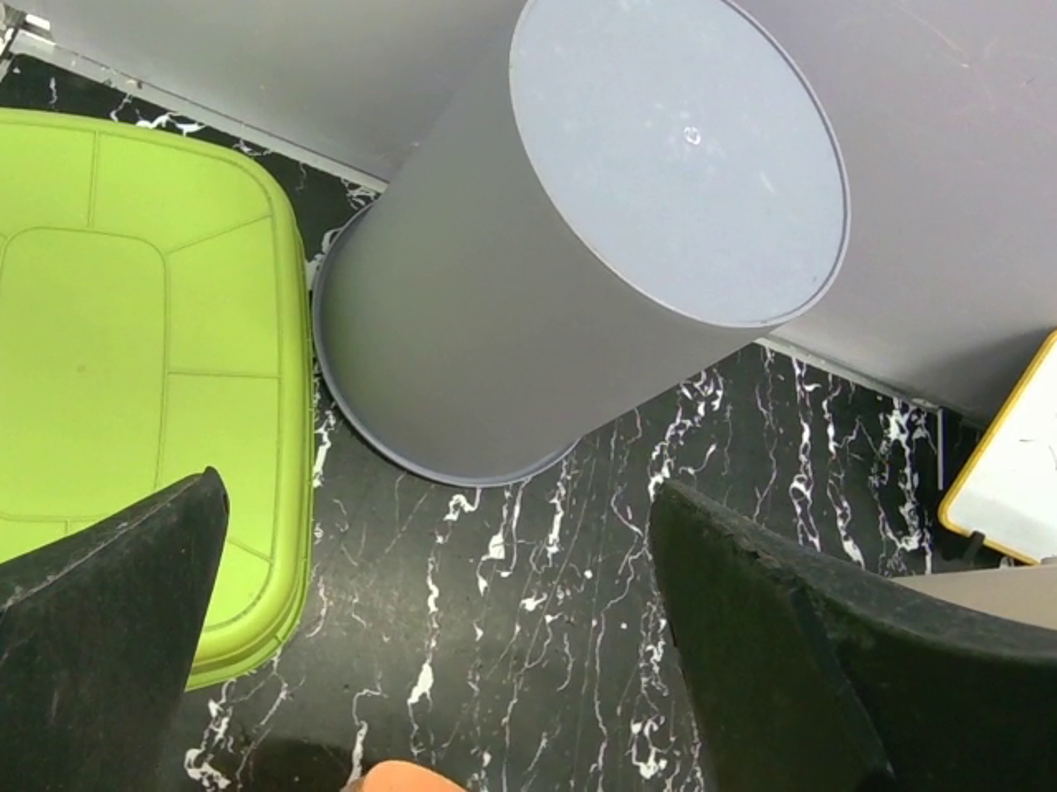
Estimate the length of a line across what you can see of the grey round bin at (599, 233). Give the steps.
Physical size ~ 18.0 cm
Opposite edges: (471, 76), (661, 390)
Apparent size = sqrt((661 - 471)**2 + (390 - 76)**2) = 367 px
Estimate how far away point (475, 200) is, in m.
0.324
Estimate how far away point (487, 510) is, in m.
0.538
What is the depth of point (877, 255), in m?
0.585
